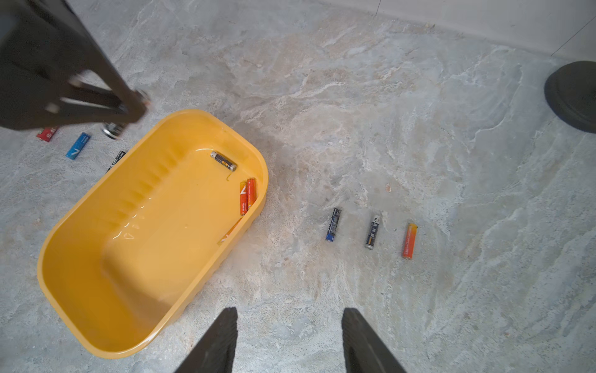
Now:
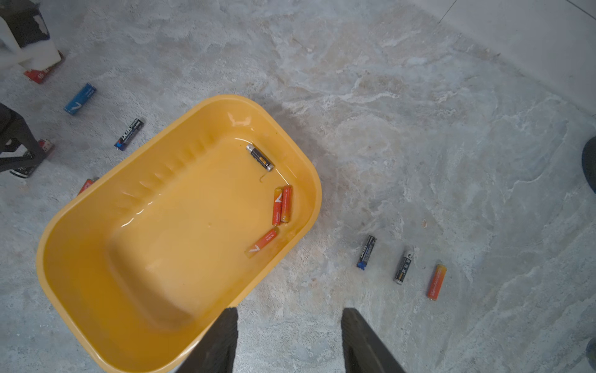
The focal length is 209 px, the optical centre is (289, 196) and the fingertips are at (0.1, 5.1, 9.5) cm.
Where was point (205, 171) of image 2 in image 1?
[178, 181]
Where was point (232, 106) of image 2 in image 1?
[189, 120]
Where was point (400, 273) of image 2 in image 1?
[369, 237]
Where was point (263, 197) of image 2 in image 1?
[231, 193]
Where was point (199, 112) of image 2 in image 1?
[161, 129]
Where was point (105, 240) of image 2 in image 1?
[100, 253]
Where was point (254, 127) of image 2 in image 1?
[213, 135]
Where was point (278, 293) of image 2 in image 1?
[254, 276]
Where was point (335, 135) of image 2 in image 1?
[290, 128]
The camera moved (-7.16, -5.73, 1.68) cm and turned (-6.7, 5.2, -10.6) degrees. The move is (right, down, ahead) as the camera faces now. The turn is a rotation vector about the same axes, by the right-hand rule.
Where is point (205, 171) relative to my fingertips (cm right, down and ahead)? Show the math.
Same point in image 1: (178, 181)
Lens distortion: small
Corrected for the turn = (178, 181) rotated by (6.7, -5.2, 10.6) degrees = (157, 131)
Shift in x = 157 - 205 = -48 px
Pixels from centre = 157 - 289 = -132 px
Depth = (focal length * move right - pixels from centre * move ahead) / shift = (209 * (-7.16) - (-132) * 1.68) / (-48) = (-1496.44 - (-221.76)) / (-48) = -1274.68 / (-48) = 26.6 cm
Right of the camera ~ -10.7 cm
Down from the camera ~ -3.0 cm
Offset = (right, down, depth) - fingertips = (-10.7, -3.0, 26.6) - (0.1, 5.1, 9.5) = (-10.8, -8.1, 17.1) cm
Between the fingers? no
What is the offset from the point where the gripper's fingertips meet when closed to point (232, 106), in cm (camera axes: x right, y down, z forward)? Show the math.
Same point in image 1: (189, 120)
Lens distortion: small
Corrected for the turn = (189, 120) rotated by (6.7, -5.2, 10.6) degrees = (178, 65)
Shift in x = 178 - 232 = -54 px
Pixels from centre = 178 - 289 = -111 px
Depth = (focal length * move right - pixels from centre * move ahead) / shift = (209 * (-7.16) - (-111) * 1.68) / (-54) = (-1496.44 - (-186.48)) / (-54) = -1309.96 / (-54) = 24.3 cm
Right of the camera ~ -6.5 cm
Down from the camera ~ -9.7 cm
Offset = (right, down, depth) - fingertips = (-6.5, -9.7, 24.3) - (0.1, 5.1, 9.5) = (-6.6, -14.8, 14.8) cm
Between the fingers? no
